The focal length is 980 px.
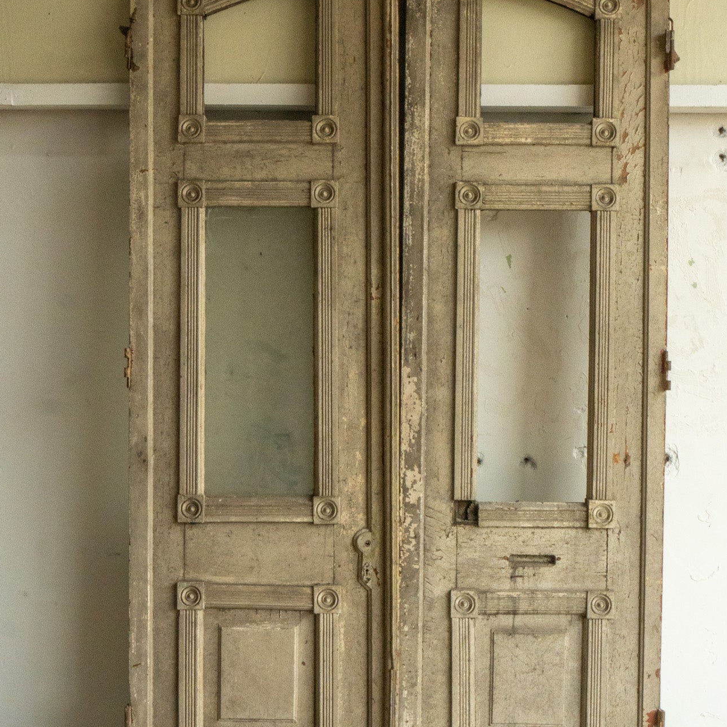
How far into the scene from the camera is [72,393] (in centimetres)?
315

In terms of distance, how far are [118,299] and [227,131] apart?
0.65 meters

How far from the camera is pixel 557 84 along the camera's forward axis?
294 centimetres

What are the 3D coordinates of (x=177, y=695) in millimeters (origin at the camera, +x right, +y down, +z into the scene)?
(-547, 978, 2859)

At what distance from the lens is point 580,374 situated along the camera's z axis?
9.88 ft

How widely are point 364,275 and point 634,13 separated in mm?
1101

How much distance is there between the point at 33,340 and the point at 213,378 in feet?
2.13

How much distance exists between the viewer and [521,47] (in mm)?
2948

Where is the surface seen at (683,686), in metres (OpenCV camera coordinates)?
(1.01, 1.02, 3.03)

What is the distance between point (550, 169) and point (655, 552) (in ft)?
3.81

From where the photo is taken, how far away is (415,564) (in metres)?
2.85

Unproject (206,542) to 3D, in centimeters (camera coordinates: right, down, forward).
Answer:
(-46, 53, 289)

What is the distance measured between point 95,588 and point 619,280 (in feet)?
6.20

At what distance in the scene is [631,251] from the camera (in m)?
2.87

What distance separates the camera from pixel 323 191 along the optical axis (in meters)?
2.90

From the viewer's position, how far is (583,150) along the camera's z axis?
2881 mm

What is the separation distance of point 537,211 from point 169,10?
48.7 inches

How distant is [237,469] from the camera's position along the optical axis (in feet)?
9.63
